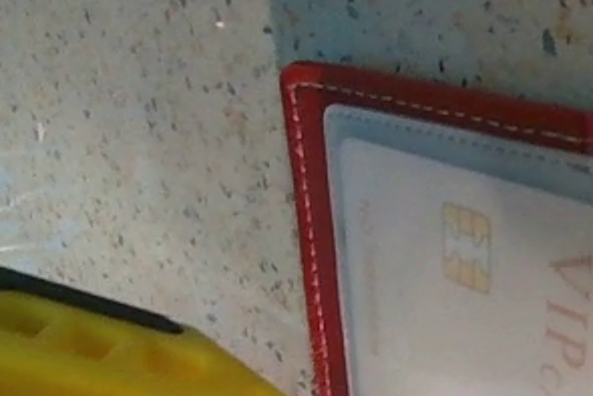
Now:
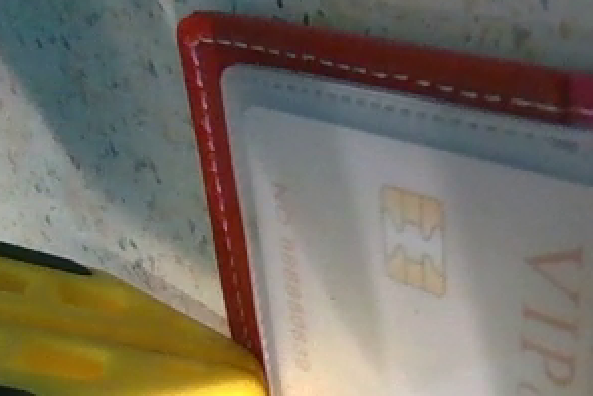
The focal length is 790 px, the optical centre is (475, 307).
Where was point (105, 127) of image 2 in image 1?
[260, 163]
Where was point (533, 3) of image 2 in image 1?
out of view
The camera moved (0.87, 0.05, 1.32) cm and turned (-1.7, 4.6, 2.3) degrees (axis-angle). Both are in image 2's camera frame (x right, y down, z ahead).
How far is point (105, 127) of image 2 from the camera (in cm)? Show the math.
In image 1: (260, 163)
Lens distortion: small
Corrected for the turn = (260, 163) rotated by (1.7, -4.6, -2.3) degrees = (182, 145)
Parallax in x = 182 - 105 = 77 px
Pixels from centre = 182 - 475 = -293 px
Depth = (focal length * move right - pixels from centre * move ahead) / parallax = (790 * 0.87 - (-293) * 1.32) / 77 = (687.3 - (-386.76)) / 77 = 1074.06 / 77 = 13.9 cm
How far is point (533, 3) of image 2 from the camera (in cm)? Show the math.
In image 1: out of view, so can't triangulate
Depth: about 7.3 cm
